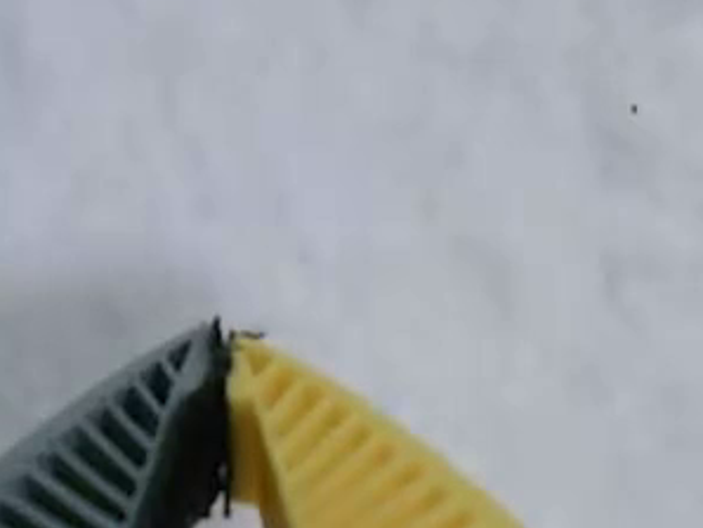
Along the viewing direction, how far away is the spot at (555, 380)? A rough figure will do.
around 136 mm
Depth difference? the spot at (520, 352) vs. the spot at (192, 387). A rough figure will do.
around 21 mm
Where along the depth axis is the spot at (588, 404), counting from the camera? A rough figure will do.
around 137 mm
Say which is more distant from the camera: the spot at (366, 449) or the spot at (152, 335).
the spot at (152, 335)
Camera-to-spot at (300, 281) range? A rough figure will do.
around 135 mm
